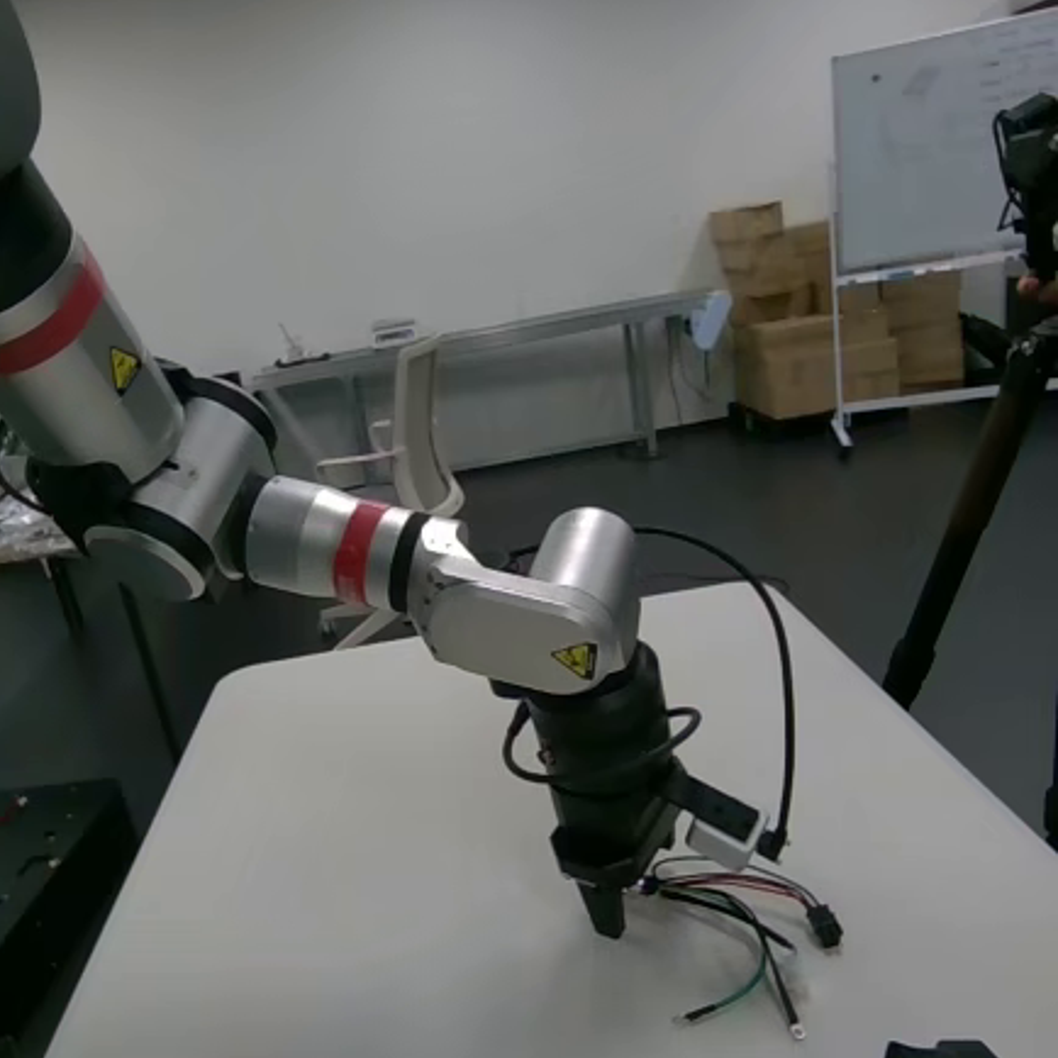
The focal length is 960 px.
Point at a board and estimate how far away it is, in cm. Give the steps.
Location: (912, 149)
Endpoints: (944, 34), (952, 256)
Span in pixels = sqrt((952 - 944)**2 + (256 - 34)**2) = 222 px
True span ~ 85.7 cm
Distance = focal length * true span / span in pixels = 960 * 85.7 / 222 = 370.6 cm
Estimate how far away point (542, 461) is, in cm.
546.1
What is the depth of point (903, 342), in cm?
466.2
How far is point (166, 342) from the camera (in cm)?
493.1
